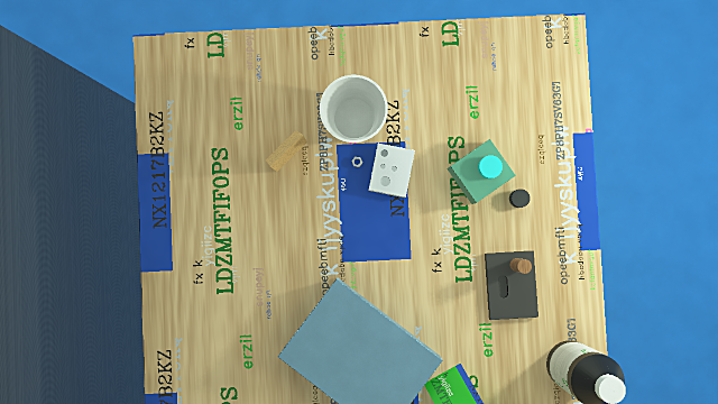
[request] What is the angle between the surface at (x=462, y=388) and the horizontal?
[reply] 24°
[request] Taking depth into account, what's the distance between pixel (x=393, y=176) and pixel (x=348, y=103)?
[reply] 118mm
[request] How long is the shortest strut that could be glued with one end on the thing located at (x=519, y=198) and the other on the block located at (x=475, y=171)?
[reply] 17mm
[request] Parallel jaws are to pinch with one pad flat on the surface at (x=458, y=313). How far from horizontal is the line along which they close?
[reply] 90°
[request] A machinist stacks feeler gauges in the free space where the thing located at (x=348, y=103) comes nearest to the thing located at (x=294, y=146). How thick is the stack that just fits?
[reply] 29mm
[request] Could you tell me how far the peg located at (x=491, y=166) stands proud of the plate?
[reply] 12mm
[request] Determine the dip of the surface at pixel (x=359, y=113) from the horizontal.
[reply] 0°
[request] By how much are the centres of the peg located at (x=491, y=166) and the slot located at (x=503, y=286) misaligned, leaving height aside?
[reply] 159mm
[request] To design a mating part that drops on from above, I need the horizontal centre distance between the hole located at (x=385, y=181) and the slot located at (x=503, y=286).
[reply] 212mm
